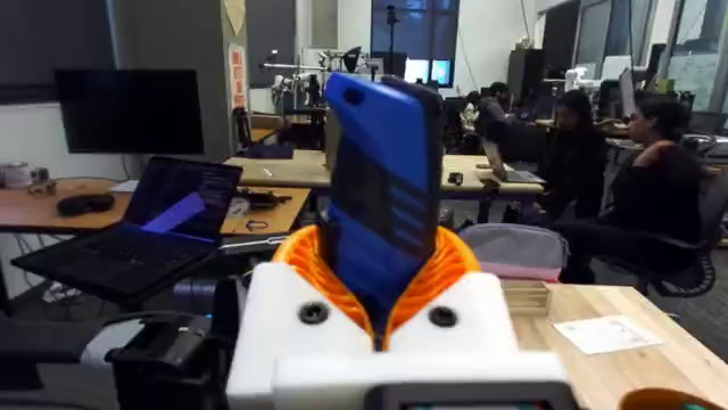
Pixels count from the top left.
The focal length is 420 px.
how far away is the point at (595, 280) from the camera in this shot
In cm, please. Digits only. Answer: 200.7
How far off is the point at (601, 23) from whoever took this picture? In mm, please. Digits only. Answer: 5517
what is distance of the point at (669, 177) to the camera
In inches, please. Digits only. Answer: 65.4
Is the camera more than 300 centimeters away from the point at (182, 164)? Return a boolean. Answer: false
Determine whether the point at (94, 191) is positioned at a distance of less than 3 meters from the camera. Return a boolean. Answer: true
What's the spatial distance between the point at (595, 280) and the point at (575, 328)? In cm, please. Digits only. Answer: 145.0
